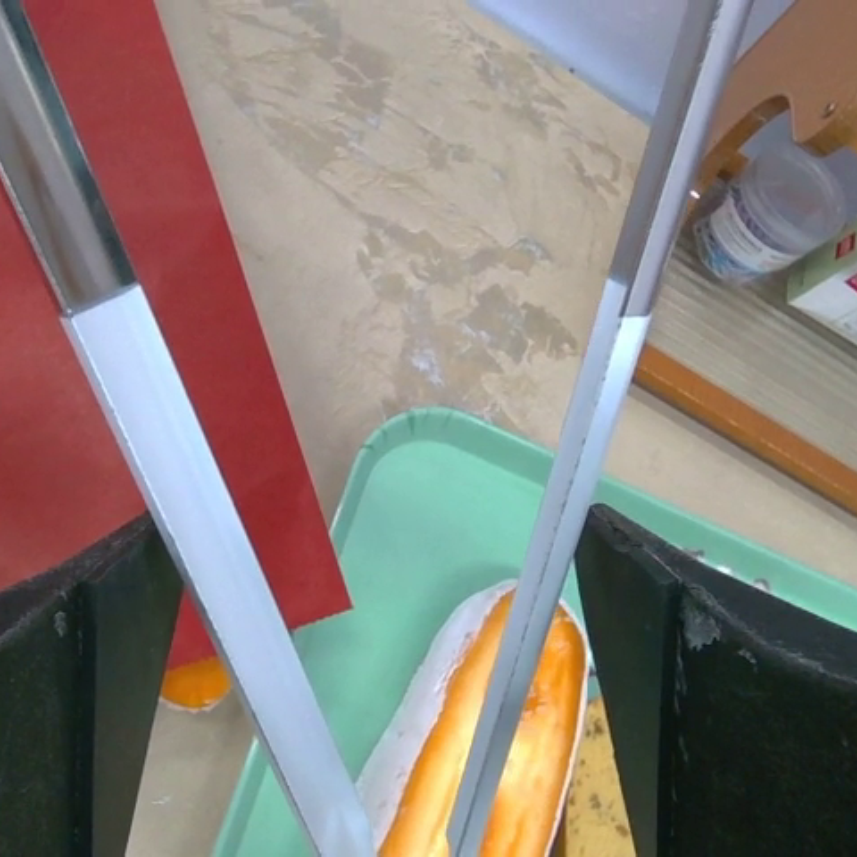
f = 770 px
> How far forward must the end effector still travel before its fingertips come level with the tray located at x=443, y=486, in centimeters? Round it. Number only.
13
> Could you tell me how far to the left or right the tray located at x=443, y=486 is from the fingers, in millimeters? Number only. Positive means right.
28
